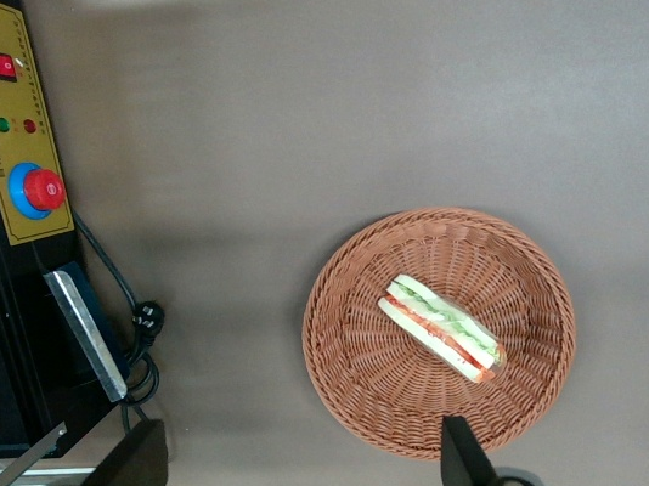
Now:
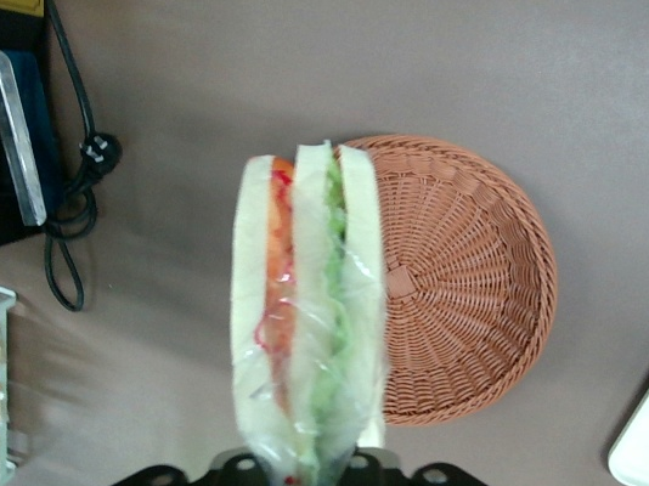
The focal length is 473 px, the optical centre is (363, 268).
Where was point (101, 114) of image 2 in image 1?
[138, 286]
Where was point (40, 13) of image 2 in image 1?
[72, 227]
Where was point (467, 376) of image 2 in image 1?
[522, 387]
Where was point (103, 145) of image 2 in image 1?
[150, 311]
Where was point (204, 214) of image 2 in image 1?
[250, 336]
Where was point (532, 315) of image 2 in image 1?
[555, 315]
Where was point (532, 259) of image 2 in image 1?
[536, 270]
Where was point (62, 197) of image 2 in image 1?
[127, 368]
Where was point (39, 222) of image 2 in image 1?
[122, 395]
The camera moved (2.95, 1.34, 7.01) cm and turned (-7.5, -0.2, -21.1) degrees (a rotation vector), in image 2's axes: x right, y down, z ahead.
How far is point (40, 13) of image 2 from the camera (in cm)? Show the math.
In image 1: (72, 227)
Lens distortion: small
Without the rotation = (72, 227) rotated by (7.5, 0.2, 21.1) degrees = (111, 59)
Parallax in x = 111 - 40 = 71 px
Pixels from centre = 111 - 363 = -252 px
Depth = (focal length * move right - pixels from centre * move ahead) / parallax = (473 * 2.95 - (-252) * 7.01) / 71 = (1395.35 - (-1766.52)) / 71 = 3161.87 / 71 = 44.5 cm
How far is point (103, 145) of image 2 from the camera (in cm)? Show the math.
In image 1: (150, 311)
Lens distortion: small
Without the rotation = (150, 311) rotated by (7.5, 0.2, 21.1) degrees = (160, 171)
Parallax in x = 160 - 103 = 57 px
Pixels from centre = 160 - 363 = -203 px
Depth = (focal length * move right - pixels from centre * move ahead) / parallax = (473 * 2.95 - (-203) * 7.01) / 57 = (1395.35 - (-1423.03)) / 57 = 2818.38 / 57 = 49.4 cm
